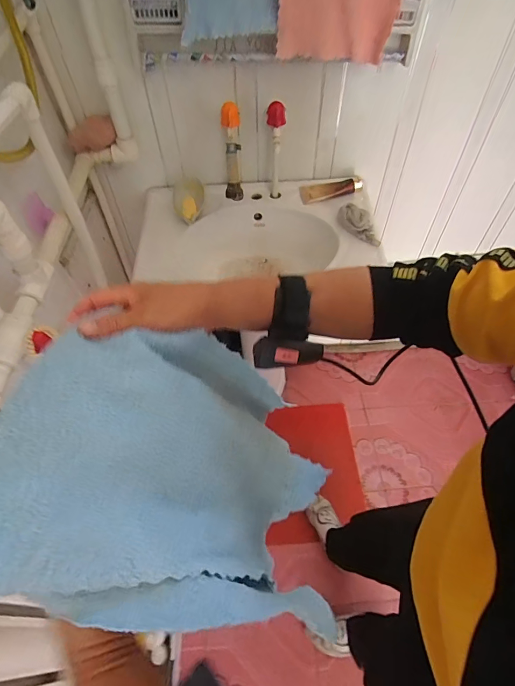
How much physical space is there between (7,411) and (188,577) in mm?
171

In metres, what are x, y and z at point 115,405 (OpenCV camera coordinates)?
(-0.105, 0.046, 0.285)

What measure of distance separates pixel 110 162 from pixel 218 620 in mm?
958

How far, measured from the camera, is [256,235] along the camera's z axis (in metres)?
1.011

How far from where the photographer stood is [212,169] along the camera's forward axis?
1.009m

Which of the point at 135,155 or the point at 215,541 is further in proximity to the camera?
the point at 135,155

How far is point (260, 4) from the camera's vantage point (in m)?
0.738

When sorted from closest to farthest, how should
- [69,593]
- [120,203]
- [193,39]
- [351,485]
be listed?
[69,593], [193,39], [120,203], [351,485]

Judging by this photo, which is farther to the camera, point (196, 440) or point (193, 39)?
point (193, 39)

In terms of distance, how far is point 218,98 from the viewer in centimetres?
83.3

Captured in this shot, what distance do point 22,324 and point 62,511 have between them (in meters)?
0.445

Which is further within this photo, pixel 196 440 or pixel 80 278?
pixel 80 278

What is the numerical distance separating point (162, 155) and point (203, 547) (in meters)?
0.925

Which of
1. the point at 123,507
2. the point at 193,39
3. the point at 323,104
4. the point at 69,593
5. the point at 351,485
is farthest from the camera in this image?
the point at 351,485

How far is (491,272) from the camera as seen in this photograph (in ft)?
0.953

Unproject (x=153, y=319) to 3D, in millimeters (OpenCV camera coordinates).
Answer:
(-95, -22, 345)

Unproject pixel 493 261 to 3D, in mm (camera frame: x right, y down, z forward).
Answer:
(193, -67, 293)

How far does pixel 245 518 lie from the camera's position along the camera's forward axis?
1.341ft

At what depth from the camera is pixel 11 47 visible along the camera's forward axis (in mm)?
642

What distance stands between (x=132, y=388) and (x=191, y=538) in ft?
0.455

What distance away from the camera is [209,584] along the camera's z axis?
0.959 feet

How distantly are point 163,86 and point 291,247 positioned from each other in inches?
18.88

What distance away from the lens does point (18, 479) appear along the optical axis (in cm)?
23.4
